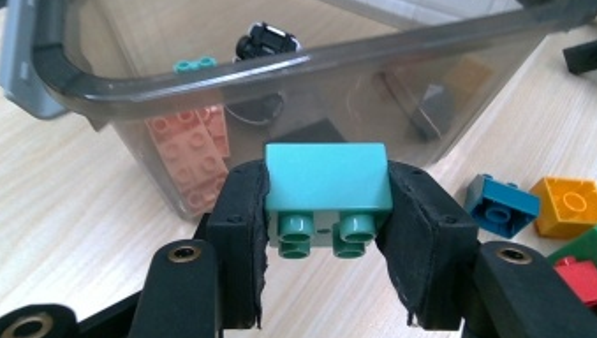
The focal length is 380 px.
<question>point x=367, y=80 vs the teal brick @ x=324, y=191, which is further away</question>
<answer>point x=367, y=80</answer>
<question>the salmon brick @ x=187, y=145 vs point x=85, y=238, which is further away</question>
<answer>point x=85, y=238</answer>
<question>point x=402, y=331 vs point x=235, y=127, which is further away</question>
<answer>point x=402, y=331</answer>
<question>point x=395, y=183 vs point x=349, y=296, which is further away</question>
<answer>point x=349, y=296</answer>
